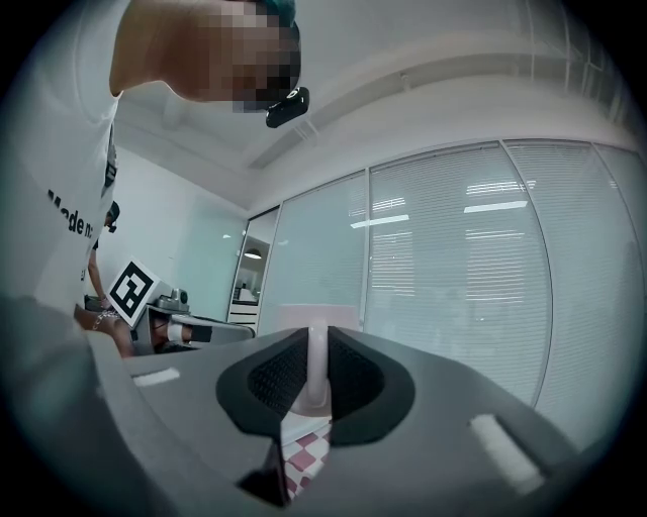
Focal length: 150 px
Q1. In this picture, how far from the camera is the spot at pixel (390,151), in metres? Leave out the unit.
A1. 1.182

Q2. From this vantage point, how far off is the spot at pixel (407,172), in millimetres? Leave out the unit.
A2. 1079

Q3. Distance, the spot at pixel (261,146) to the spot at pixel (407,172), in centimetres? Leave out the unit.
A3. 250.1

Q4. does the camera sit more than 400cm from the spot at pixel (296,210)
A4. Nope.

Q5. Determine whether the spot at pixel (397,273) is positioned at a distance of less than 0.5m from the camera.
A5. Nope.

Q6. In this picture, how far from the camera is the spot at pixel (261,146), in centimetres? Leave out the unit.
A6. 226.7

